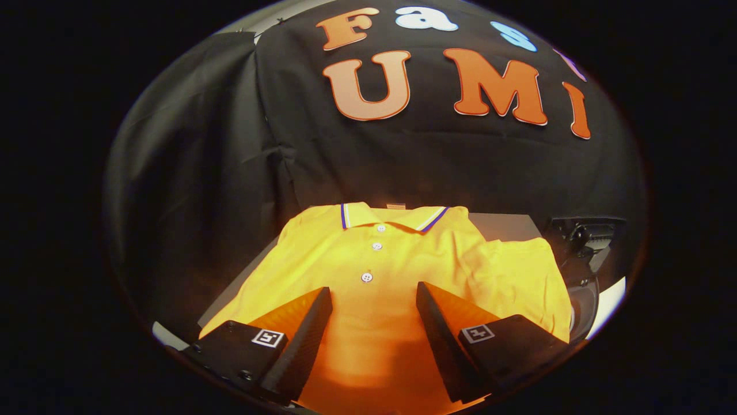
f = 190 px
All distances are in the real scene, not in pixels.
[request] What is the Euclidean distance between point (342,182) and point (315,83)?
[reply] About 19.4 in.
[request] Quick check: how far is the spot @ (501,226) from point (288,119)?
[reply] About 30.3 in.
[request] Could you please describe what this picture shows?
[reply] A fisheye view shows a yellow polo shirt laid out in front of two dark gripper fingers, with colourful letters on a black cloth backdrop behind it.
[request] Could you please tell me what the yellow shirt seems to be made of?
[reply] It seems to be made of soft woven or knitted fabric.
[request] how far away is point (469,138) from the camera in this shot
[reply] About 20.5 in.
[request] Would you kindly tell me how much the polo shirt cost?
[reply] I can't tell its price from the photo.
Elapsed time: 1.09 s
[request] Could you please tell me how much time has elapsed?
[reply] 1.09 s
